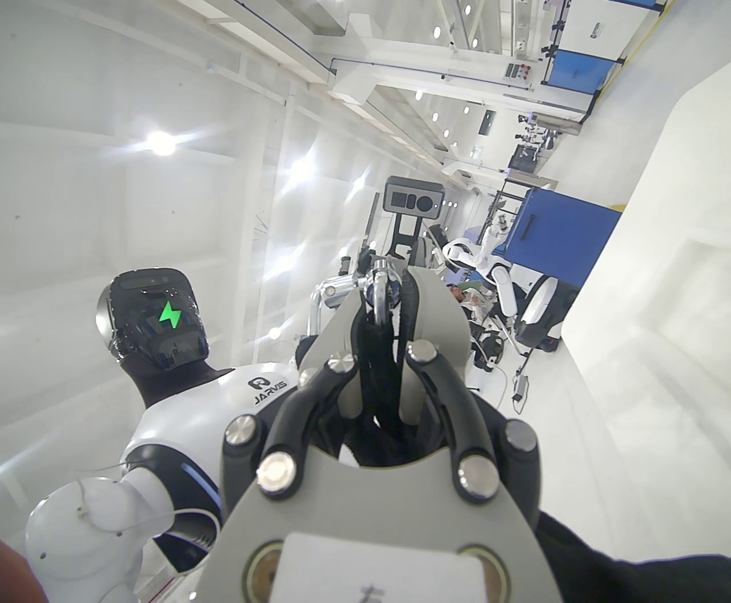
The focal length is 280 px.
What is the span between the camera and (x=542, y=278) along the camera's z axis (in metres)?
2.274

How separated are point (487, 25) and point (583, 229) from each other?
610.3 centimetres

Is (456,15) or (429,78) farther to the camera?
(456,15)

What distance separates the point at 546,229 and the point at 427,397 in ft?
5.225

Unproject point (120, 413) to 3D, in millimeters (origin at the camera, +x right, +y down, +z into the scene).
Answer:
(-3220, 1616, 3128)

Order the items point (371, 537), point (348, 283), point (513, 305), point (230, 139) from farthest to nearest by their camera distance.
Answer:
1. point (230, 139)
2. point (513, 305)
3. point (348, 283)
4. point (371, 537)

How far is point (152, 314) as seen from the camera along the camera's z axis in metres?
0.536

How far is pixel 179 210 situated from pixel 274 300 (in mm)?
2136

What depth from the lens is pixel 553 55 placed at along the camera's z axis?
3.704 m

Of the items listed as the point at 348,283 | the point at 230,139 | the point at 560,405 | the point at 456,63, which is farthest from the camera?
the point at 456,63

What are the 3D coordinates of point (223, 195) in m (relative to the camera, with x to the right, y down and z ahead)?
(-1.937, -1.198, 3.408)

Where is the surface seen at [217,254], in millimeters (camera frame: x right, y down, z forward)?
(-2120, -453, 3625)

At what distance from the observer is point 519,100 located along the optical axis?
12.775 ft

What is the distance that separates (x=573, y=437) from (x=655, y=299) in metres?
1.598

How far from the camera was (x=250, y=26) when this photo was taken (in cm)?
258.9

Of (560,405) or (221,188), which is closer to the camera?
(560,405)

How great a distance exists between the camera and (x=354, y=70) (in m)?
3.898

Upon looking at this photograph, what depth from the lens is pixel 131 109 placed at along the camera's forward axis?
2314 mm

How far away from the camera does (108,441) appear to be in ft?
10.039

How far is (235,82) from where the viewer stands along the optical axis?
302.3 centimetres

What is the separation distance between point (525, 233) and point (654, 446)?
52.86 inches

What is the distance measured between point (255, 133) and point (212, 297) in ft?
7.609

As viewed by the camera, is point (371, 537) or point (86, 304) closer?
point (371, 537)
